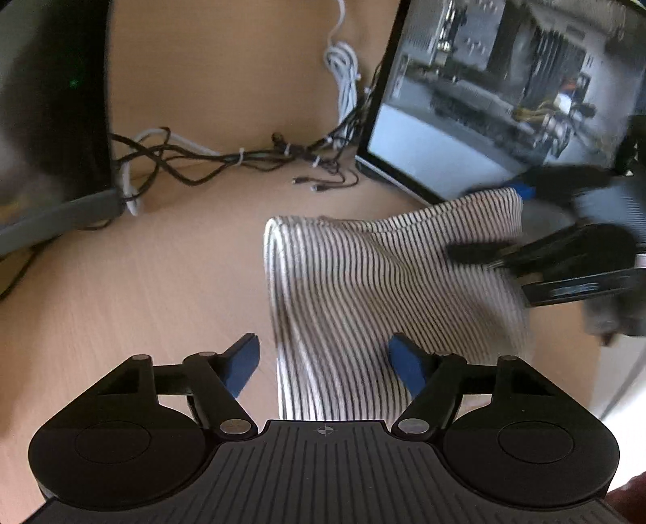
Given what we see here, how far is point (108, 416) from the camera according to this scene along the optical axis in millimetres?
51

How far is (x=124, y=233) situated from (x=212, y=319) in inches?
5.63

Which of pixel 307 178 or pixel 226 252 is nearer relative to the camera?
pixel 226 252

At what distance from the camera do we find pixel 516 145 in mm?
278

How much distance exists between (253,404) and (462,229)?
0.180 metres

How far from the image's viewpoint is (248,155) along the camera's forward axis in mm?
389

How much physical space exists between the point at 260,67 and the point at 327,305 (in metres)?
0.345

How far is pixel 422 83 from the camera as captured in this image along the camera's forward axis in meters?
0.340

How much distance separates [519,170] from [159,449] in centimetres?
38.6

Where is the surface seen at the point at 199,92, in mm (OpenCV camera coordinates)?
(-153, -213, 301)

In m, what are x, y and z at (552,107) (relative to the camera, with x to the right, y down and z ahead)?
(0.255, -0.177, 0.227)

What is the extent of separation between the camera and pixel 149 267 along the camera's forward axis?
23.3 cm

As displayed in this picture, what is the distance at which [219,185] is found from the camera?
348 mm

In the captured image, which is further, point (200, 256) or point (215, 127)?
point (215, 127)

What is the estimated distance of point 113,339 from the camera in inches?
6.95

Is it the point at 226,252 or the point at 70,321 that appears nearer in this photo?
the point at 70,321

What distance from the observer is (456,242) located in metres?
0.186
